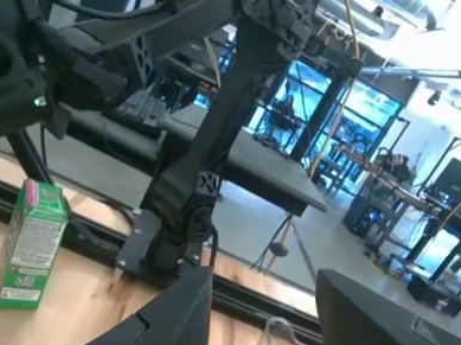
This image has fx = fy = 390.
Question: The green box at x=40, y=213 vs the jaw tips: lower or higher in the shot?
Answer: higher

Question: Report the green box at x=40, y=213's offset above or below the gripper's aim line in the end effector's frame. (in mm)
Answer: 73 millimetres down

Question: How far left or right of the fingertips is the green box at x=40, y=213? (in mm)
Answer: 201 millimetres left

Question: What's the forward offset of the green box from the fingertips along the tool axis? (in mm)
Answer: approx. 251 millimetres

